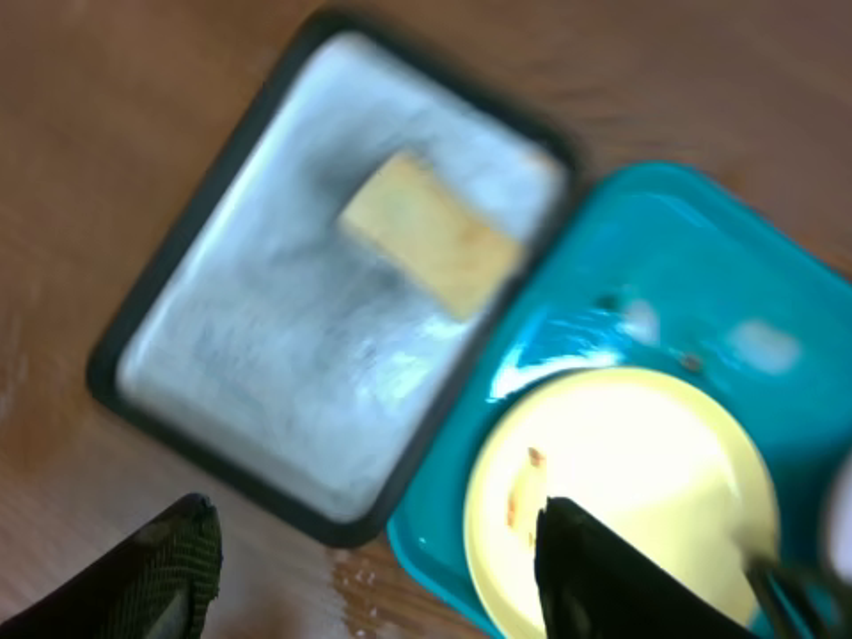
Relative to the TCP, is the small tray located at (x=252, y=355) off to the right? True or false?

false

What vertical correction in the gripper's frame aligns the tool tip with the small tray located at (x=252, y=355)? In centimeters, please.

Move the gripper 9.7 centimeters down.

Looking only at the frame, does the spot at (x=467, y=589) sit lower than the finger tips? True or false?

True.

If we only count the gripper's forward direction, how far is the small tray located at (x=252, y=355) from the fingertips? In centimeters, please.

Looks like 22.7 centimeters.

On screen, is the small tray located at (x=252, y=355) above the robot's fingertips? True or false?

True.

